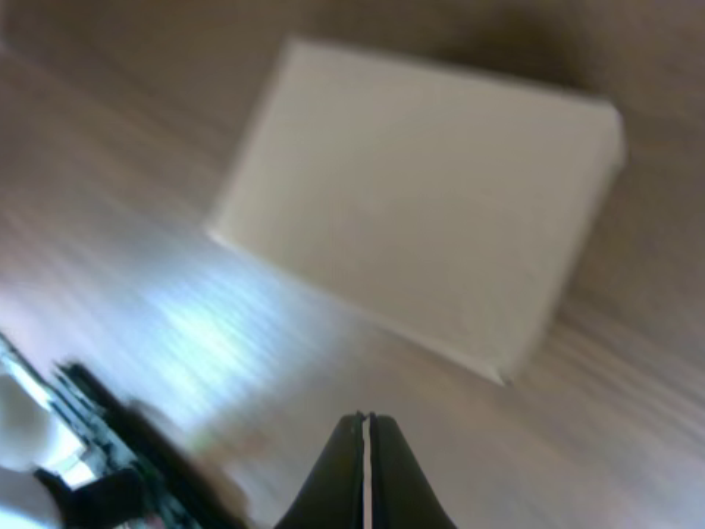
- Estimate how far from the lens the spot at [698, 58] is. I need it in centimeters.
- 27.5 centimeters.
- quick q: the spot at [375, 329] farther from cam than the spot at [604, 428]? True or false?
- True.
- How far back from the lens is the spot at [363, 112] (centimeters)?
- 27.5 centimeters.
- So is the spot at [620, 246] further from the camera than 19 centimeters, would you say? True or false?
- True.
